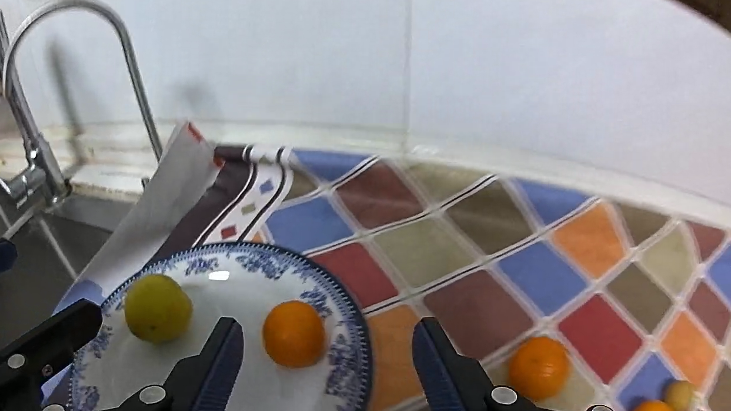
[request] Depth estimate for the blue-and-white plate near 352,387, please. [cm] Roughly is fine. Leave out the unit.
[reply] 20
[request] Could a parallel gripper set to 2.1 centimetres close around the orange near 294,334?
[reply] no
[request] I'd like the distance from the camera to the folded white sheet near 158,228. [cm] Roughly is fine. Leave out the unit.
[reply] 32
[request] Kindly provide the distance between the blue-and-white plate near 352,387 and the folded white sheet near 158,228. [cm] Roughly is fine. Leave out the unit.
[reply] 24
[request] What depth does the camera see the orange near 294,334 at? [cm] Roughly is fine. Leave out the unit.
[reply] 21
